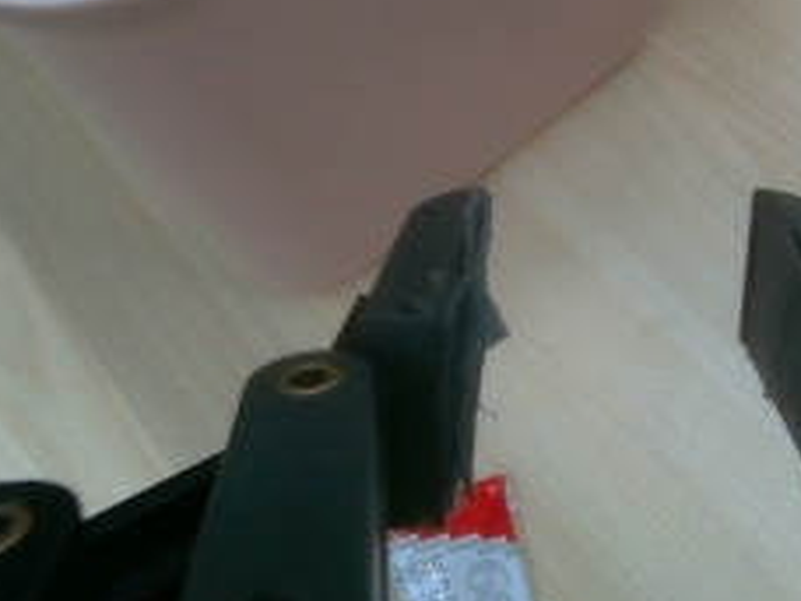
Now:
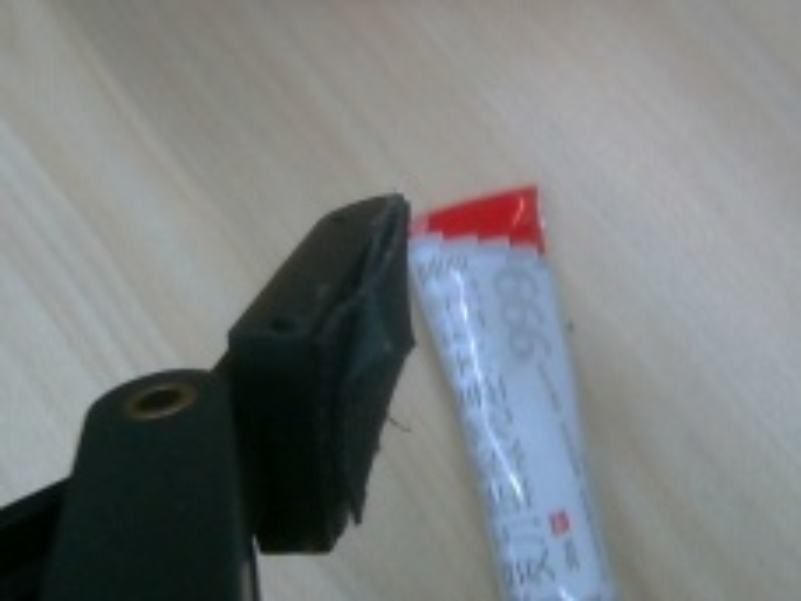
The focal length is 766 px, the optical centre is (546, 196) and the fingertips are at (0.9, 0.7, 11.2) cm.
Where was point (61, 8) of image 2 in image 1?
[79, 338]
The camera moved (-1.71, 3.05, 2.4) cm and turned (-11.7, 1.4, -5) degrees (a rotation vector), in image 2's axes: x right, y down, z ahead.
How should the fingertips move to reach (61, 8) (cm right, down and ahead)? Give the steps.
Match in image 1: (79, 338)
Lens distortion: small
With the camera's turn undone = (79, 338) rotated by (11.7, -1.4, 5) degrees = (55, 139)
Shift in y = 139 − 8 = 131 px
Pixels from centre = 139 − 196 = -57 px
Depth = (focal length × move down − pixels from centre × move ahead) / shift = (766 × 3.05 − (-57) × 2.4) / 131 = (2336.3 − (-136.8)) / 131 = 2473.1 / 131 = 18.9 cm
Right of the camera = (x − centre x) × depth / focal length = (61 − 546) × 18.9 / 766 = -12.0 cm
Down from the camera = (y − centre y) × depth / focal length = (8 − 196) × 18.9 / 766 = -4.6 cm
Offset = (right, down, depth) − fingertips = (-12.0, -4.6, 18.9) − (0.9, 0.7, 11.2) = (-12.9, -5.3, 7.7) cm
Between the fingers? no
